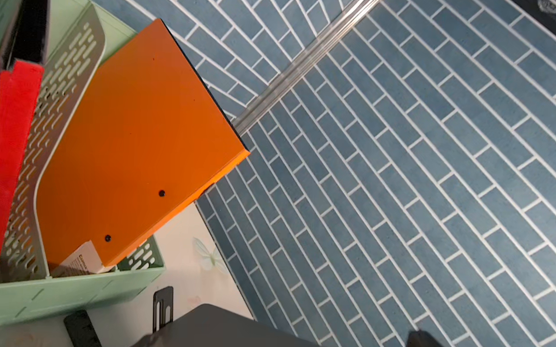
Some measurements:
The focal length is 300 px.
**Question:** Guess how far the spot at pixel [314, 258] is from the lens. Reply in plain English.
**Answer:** The spot at pixel [314, 258] appears at a camera distance of 71.8 cm.

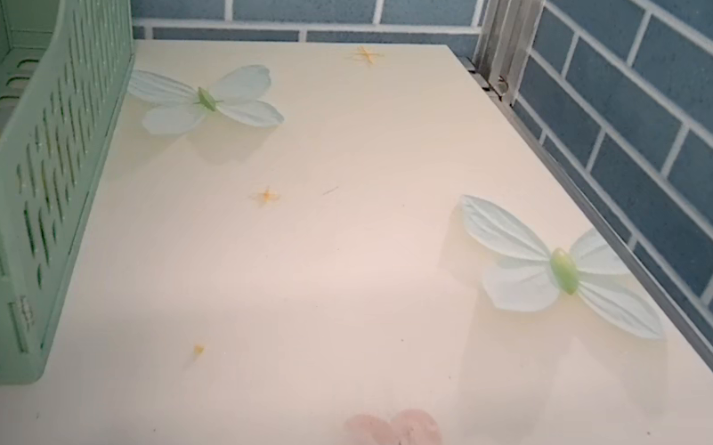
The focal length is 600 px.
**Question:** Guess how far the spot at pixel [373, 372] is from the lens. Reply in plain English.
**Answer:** The spot at pixel [373, 372] appears at a camera distance of 25.7 cm.

